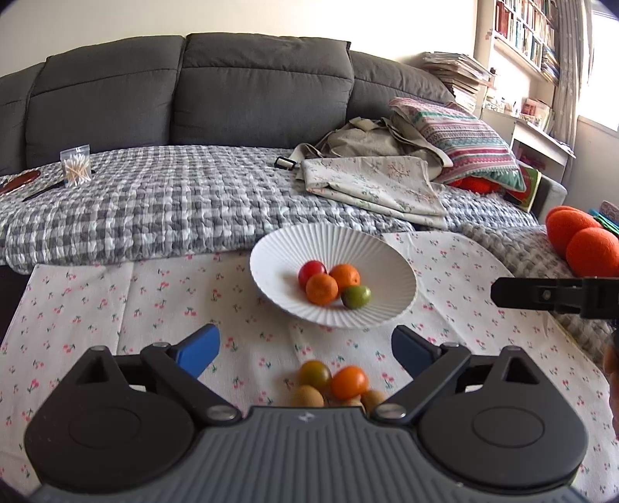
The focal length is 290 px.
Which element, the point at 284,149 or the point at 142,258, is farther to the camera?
the point at 284,149

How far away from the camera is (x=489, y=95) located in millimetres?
1220

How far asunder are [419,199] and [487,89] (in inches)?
51.80

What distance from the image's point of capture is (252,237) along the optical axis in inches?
16.90

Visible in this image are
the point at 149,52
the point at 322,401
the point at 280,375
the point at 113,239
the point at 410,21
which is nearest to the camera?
the point at 322,401

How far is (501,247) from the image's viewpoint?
1.518ft

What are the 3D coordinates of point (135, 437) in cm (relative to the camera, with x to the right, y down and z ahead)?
(-3.6, 3.8, 4.5)

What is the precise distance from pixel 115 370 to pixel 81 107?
3.293ft

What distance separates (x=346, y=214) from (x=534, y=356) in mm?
387

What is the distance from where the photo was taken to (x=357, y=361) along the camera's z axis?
0.950 ft

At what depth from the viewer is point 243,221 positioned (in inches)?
17.07

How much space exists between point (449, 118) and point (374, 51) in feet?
2.030

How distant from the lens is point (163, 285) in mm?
350

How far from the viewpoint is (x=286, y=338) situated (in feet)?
0.986

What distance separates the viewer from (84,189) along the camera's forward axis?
41.8 centimetres

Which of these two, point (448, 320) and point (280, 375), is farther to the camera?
point (448, 320)

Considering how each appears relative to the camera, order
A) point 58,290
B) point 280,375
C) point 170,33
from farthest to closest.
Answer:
point 170,33, point 58,290, point 280,375

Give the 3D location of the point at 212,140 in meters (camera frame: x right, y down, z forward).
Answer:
(-0.283, -0.362, 0.791)

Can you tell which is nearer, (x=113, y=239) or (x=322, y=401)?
(x=322, y=401)

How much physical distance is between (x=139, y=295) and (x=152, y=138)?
0.647 m

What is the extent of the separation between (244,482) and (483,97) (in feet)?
5.935

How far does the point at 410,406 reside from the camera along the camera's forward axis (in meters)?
0.061

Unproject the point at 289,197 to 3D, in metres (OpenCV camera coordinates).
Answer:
(-0.028, -0.109, 0.496)
